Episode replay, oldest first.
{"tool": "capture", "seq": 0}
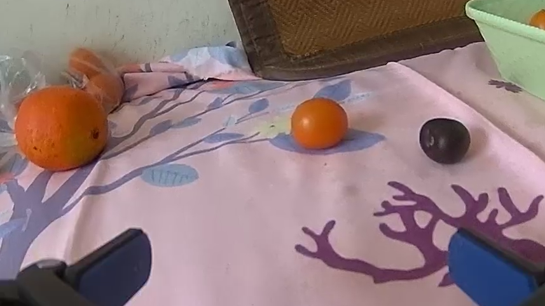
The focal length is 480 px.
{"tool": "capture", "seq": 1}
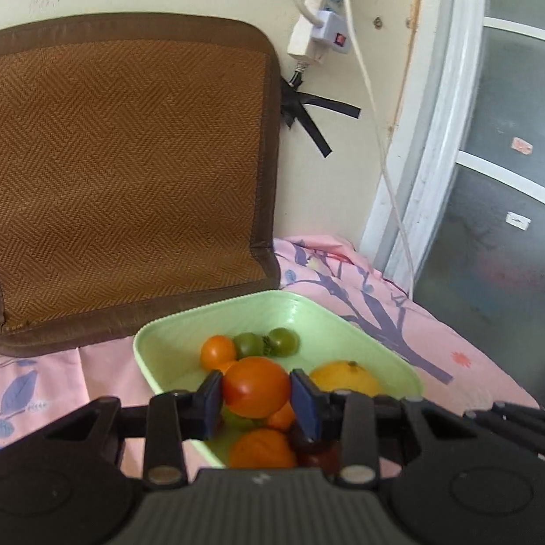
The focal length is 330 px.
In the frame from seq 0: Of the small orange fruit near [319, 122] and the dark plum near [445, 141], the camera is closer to the dark plum.
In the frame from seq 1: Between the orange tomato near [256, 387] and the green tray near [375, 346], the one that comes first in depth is the orange tomato.
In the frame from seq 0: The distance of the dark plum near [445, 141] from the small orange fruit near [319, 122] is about 7.4 centimetres.
